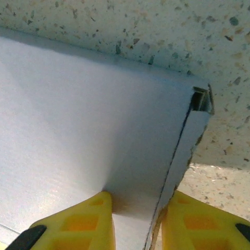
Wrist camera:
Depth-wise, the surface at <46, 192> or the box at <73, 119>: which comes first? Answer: box at <73, 119>
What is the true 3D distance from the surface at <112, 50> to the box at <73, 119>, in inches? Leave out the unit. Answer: 1.5
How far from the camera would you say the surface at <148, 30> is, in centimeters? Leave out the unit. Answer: 8.5
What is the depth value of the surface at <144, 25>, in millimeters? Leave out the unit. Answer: 85
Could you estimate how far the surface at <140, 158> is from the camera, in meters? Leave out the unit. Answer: 0.077
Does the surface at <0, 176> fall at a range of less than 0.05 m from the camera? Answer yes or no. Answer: no
